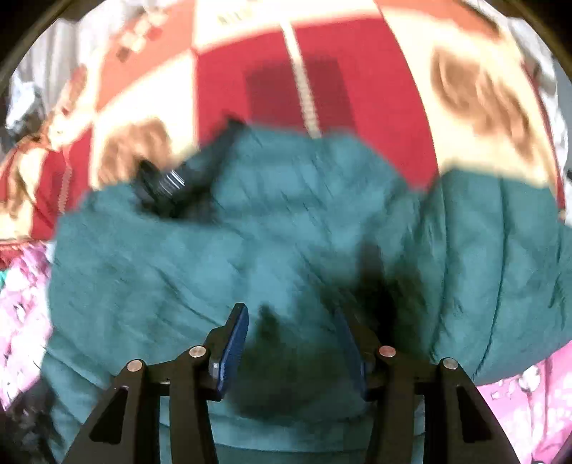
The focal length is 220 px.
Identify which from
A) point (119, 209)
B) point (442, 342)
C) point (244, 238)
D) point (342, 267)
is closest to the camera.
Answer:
point (442, 342)

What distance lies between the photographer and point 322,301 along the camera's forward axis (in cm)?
16.1

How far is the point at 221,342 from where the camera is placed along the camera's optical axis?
0.083 metres

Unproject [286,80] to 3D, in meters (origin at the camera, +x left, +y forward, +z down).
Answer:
(0.002, 0.193, -0.195)

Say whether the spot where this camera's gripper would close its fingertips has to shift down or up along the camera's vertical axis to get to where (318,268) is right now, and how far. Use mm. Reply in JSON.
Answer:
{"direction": "up", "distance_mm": 24}

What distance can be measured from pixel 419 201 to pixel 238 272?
0.549 feet

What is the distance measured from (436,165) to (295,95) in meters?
0.170

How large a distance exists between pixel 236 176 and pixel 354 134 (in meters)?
0.127

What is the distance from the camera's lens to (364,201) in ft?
0.566

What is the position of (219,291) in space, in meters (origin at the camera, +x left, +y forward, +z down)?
(0.058, 0.180, 0.033)

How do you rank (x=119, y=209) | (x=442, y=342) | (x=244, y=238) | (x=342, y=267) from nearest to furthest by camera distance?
(x=442, y=342) < (x=342, y=267) < (x=244, y=238) < (x=119, y=209)

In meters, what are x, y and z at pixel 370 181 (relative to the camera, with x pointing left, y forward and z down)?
(-0.072, 0.175, -0.062)

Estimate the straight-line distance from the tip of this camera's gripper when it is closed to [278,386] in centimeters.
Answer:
5.6

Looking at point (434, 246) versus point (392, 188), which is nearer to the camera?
point (434, 246)

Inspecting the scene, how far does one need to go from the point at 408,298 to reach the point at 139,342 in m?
0.213

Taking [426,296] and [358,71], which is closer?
[426,296]

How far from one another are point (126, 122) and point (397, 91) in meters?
0.382

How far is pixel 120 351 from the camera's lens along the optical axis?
144 mm

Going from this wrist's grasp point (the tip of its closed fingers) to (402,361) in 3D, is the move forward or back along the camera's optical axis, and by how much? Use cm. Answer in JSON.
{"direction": "back", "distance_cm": 6.1}

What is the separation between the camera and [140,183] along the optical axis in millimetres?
222

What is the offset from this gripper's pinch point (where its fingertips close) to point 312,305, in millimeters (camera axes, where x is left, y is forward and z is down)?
(-18, 33, 3)

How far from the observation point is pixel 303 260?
177 millimetres

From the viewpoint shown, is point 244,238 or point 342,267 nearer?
point 342,267

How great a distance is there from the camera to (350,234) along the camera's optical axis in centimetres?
17.1

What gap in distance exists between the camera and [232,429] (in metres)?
0.111

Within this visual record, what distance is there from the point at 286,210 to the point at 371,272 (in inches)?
3.38

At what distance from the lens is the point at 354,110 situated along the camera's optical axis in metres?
0.191
